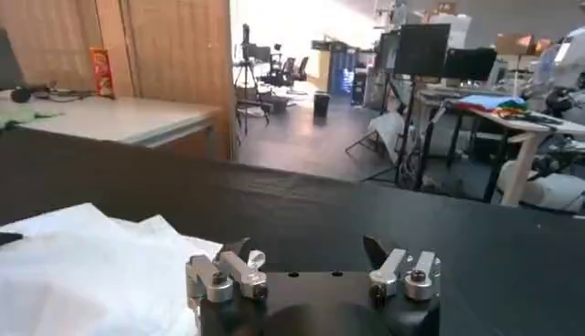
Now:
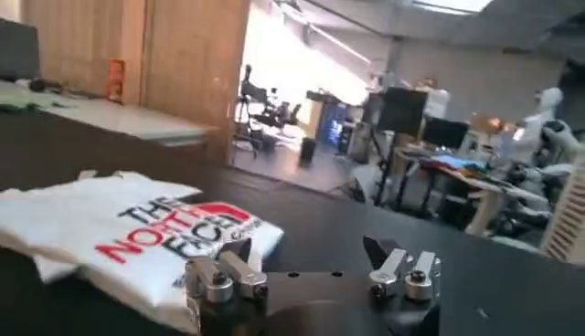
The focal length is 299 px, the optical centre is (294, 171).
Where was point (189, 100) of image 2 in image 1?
[185, 80]
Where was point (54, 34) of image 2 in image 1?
[31, 29]
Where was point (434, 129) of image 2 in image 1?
[456, 61]
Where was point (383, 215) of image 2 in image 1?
[422, 203]
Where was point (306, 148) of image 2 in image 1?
[319, 104]
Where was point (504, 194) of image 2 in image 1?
[551, 133]
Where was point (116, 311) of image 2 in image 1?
out of view
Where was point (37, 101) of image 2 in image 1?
[17, 117]
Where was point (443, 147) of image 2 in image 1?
[469, 81]
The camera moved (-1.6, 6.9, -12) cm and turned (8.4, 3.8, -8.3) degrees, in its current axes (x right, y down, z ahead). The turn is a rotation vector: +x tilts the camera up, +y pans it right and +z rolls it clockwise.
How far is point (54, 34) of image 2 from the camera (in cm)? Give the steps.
Same point in image 1: (31, 29)
Lens distortion: small
Without the rotation = (31, 29) rotated by (-8.4, -3.8, 8.3) degrees = (34, 36)
Parallax in x = 34 − 54 = -20 px
Pixels from centre = 34 − 294 = -260 px
Depth = (focal length × move right − pixels from centre × move ahead) ÷ parallax = (299 × (-1.6) − (-260) × (-12)) ÷ (-20) = (-478.4 − 3120) ÷ (-20) = -3598.4 ÷ (-20) = 179.9 cm
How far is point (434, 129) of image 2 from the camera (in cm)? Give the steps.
Same point in image 1: (456, 61)
Lens distortion: small
Without the rotation = (456, 61) rotated by (-8.4, -3.8, 8.3) degrees = (436, 132)
Parallax in y = 132 − 129 = 3 px, too small to triangulate
Estimated depth ≈ 426.7 cm
